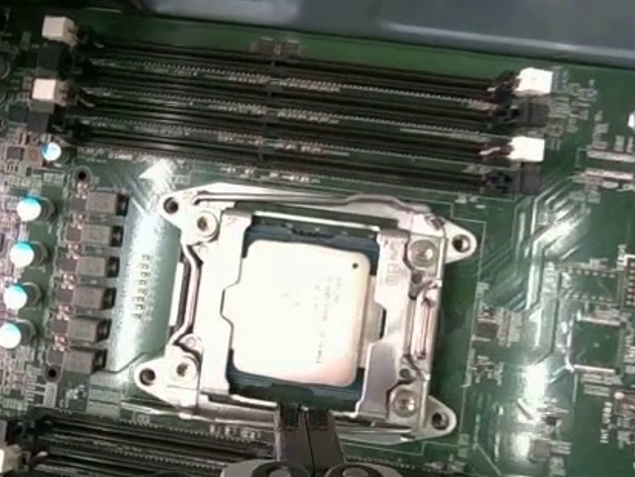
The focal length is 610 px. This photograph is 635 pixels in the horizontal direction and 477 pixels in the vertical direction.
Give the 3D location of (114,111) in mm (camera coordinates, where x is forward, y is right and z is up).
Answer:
(199, -68, 43)

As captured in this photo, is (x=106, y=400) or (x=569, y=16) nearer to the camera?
(x=569, y=16)

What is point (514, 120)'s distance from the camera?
0.617ft

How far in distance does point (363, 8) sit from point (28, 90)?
0.12m

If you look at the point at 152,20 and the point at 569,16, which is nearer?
the point at 569,16

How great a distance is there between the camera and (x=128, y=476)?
19.4 centimetres

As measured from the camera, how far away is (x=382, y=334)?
0.633 feet

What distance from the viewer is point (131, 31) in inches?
8.00

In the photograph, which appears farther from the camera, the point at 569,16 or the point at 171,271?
the point at 171,271

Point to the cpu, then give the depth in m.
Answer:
(303, 308), 0.192 m

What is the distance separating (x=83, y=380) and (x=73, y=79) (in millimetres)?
100

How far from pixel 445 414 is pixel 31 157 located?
0.16 m

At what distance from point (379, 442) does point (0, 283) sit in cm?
13.6

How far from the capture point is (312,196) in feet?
0.66

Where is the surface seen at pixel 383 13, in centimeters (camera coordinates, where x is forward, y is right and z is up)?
(18.6, 2.0, 6.9)

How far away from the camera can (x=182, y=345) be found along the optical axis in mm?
196

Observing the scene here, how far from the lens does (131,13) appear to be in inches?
8.05

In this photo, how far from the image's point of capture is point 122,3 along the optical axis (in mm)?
201
